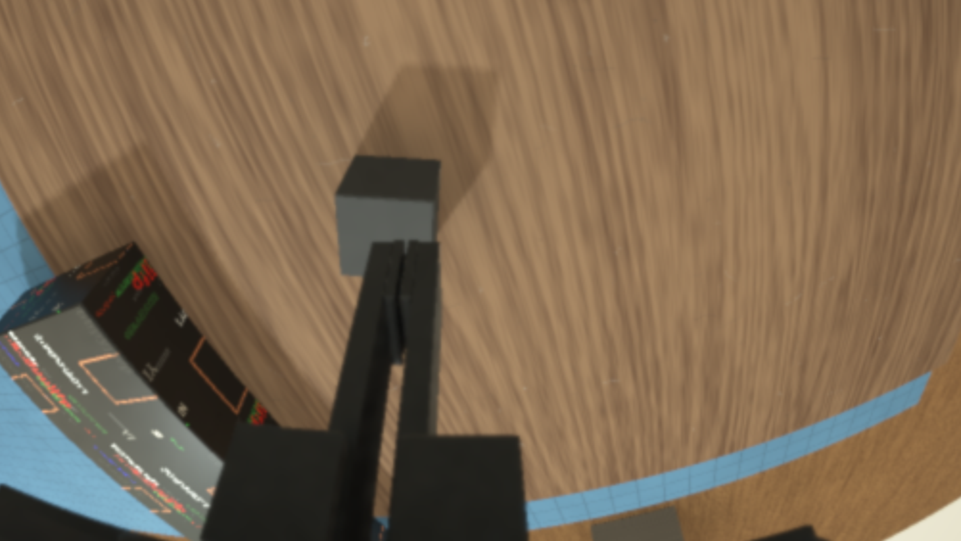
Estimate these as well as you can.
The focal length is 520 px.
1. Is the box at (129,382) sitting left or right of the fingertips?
left
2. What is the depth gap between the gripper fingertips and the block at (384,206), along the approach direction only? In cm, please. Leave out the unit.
2.7
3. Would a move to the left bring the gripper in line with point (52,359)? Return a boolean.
true
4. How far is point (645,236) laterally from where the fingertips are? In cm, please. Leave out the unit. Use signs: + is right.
6.8
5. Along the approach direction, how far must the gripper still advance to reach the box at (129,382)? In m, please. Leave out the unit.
0.015
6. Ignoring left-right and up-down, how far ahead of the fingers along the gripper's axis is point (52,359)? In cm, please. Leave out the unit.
1.6
